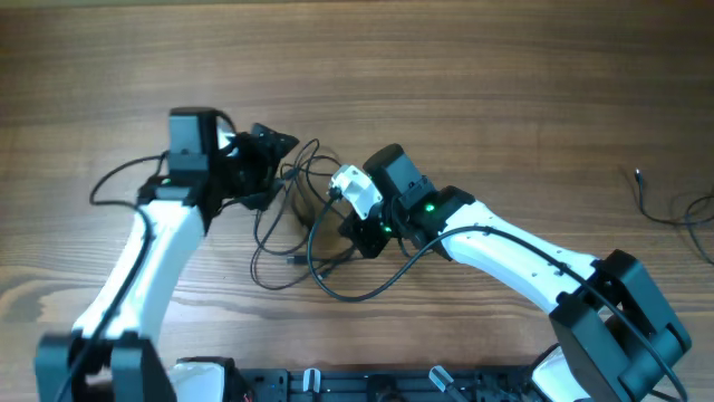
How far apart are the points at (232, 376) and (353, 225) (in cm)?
26.7
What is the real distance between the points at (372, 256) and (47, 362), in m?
0.437
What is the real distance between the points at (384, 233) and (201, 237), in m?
0.263
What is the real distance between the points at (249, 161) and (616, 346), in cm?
50.0
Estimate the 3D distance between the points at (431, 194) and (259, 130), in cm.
26.7
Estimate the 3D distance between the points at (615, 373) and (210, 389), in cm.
46.6
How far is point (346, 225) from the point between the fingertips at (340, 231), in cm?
5.2
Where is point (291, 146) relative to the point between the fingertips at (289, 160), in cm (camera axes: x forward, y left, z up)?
-6.9, -1.2, 1.4
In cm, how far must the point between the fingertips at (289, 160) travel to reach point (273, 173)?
8.7
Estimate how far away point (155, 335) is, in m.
0.470
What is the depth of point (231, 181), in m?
0.681
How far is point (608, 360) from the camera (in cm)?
43.0
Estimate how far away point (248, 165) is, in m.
0.709
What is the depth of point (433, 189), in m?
0.665
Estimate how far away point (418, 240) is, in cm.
61.5
